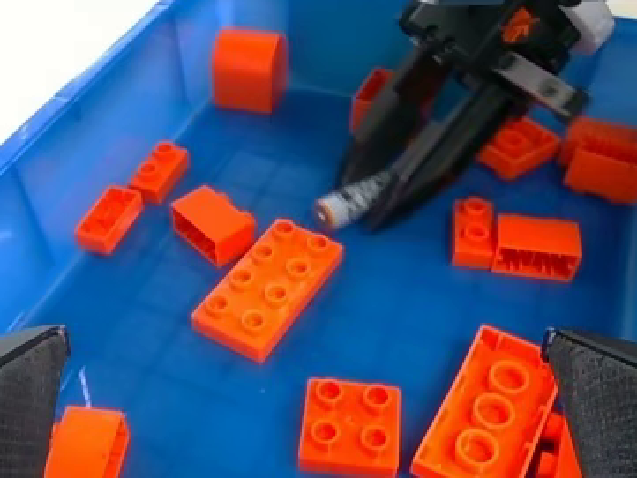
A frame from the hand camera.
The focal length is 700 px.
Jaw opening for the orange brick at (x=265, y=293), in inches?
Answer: 1.1 inches.
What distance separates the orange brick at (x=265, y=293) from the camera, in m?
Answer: 0.243 metres.
